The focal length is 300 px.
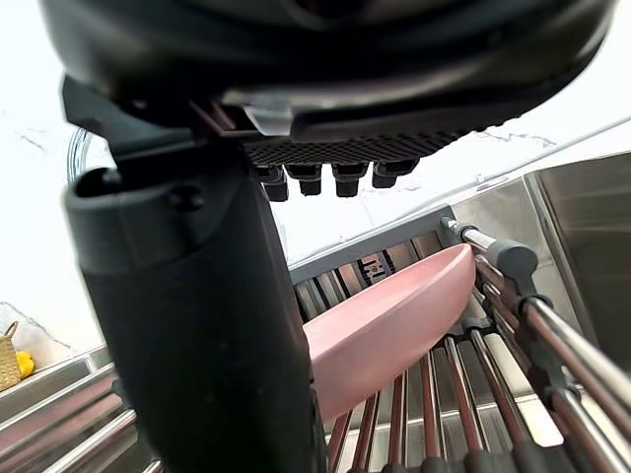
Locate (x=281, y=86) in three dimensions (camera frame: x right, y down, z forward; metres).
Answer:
(-0.006, -0.024, 0.046)

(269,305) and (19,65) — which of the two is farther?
(19,65)

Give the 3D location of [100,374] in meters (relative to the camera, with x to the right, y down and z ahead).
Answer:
(-0.147, 0.090, 0.199)

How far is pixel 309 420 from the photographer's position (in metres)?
0.068

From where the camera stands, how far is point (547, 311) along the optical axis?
9.2 centimetres

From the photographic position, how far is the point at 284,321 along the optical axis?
6.1cm

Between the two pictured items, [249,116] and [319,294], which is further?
[319,294]

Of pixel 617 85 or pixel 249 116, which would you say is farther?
pixel 617 85

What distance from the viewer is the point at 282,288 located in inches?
2.47

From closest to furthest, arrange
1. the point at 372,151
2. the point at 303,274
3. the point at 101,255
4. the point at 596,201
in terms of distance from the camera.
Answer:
1. the point at 101,255
2. the point at 372,151
3. the point at 596,201
4. the point at 303,274

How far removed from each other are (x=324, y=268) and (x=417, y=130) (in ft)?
0.870

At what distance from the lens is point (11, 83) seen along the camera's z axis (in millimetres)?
562

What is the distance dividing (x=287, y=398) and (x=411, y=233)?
0.247m

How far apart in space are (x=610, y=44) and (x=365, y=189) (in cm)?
32.2

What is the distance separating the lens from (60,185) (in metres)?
0.566

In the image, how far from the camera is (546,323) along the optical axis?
87 mm

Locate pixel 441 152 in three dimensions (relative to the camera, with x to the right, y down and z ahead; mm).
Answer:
(158, -116, 390)

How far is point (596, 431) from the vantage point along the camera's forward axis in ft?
0.219

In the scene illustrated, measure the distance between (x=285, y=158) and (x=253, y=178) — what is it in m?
0.020

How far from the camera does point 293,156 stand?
79 millimetres

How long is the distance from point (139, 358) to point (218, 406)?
1.6cm

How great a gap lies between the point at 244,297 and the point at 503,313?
11.4 cm

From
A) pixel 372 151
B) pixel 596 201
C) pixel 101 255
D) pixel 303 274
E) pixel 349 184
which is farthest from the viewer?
pixel 303 274
